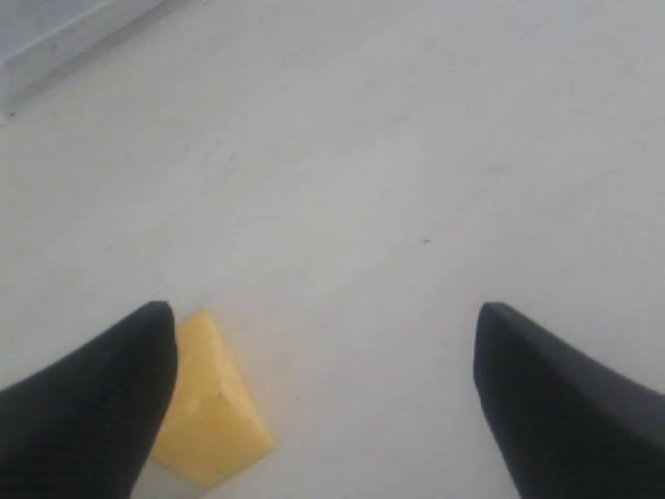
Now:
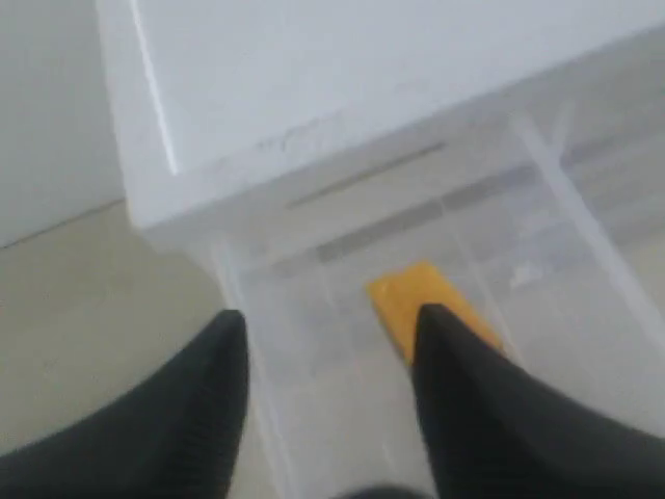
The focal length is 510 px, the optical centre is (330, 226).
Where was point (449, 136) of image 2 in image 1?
out of view
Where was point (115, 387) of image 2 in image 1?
on the gripper
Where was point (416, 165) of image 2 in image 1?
out of view
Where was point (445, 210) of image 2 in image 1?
out of view
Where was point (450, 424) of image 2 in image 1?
on the gripper
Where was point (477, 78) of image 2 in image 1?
out of view
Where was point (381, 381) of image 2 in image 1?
[110, 95]
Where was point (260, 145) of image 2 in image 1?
out of view
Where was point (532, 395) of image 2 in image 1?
on the gripper
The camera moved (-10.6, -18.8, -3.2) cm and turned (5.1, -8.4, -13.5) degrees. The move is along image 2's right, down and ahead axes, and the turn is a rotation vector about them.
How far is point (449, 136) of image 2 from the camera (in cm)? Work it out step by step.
Match in image 1: out of view, so can't triangulate
Estimated depth ≈ 19.7 cm
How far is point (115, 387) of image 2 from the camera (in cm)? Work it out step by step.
Match in image 1: it moves with the camera, so can't triangulate
Estimated depth ≈ 7.9 cm
